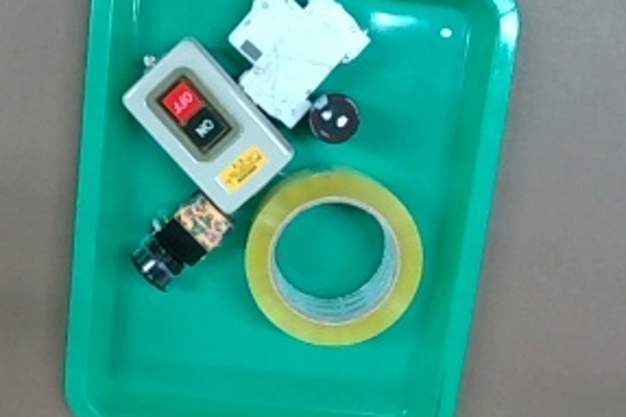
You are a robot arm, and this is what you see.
1. Hit the green tray at (188,367) sideways toward the nearest side edge of the frame. Which way is that, left or right?
Left
2. Is it false that the green tray at (188,367) is bigger than the tape at (343,319) in real life?
No
3. To centre the green tray at (188,367) in the frame, would a left or right pan of the camera help?
Left
4. If told to leave out the narrower object, which of the tape at (343,319) or the green tray at (188,367) would you keep?
The green tray
